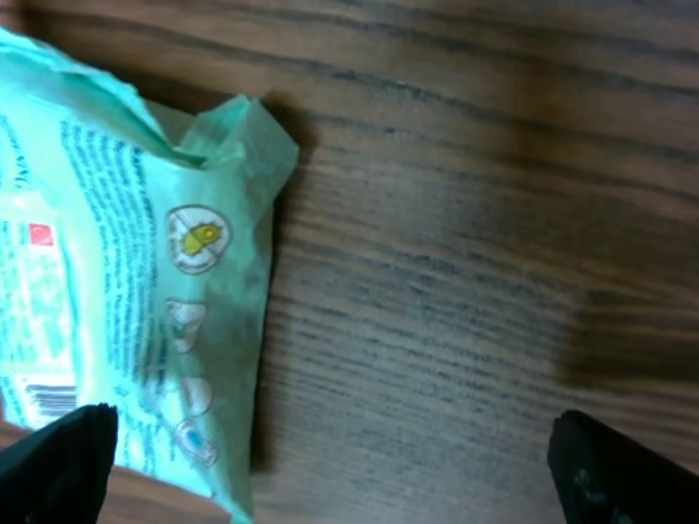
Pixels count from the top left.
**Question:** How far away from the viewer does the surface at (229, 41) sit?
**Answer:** ~9.6 centimeters

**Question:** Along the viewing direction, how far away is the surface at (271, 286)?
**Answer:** ~11.6 centimeters

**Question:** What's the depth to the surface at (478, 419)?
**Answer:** ~11.6 centimeters

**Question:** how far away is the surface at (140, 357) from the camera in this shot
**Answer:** ~10.1 centimeters

